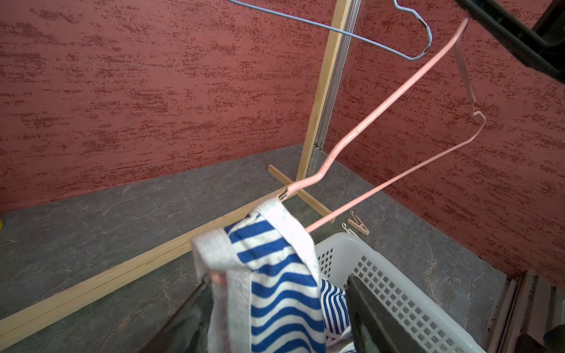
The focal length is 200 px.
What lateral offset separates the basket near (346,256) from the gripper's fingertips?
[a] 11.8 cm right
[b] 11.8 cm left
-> a
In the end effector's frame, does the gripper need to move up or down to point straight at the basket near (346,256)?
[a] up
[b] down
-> b
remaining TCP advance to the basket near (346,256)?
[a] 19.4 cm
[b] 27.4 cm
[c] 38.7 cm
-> a
